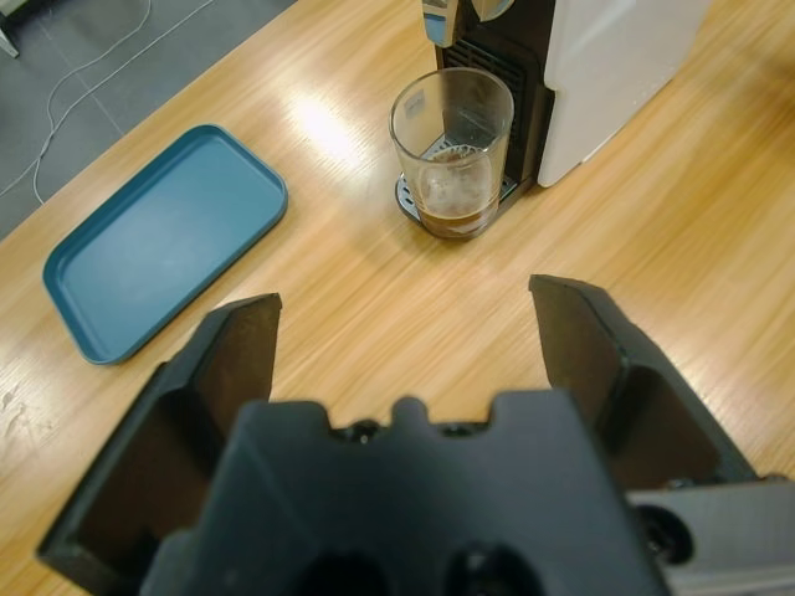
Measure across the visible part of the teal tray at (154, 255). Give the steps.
Real size: about 24.2 cm
Edges: (67, 325), (253, 155)
Apparent size = sqrt((253 - 67)^2 + (325 - 155)^2) = 252 px
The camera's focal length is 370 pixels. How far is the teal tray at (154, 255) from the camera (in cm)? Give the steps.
Depth = focal length * real size / apparent size = 370 * 24.2 / 252 = 35.5 cm
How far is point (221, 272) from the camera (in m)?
0.340
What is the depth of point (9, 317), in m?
0.372
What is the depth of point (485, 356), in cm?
27.4
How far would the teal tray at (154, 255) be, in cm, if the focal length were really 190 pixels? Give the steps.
Depth = focal length * real size / apparent size = 190 * 24.2 / 252 = 18.2 cm
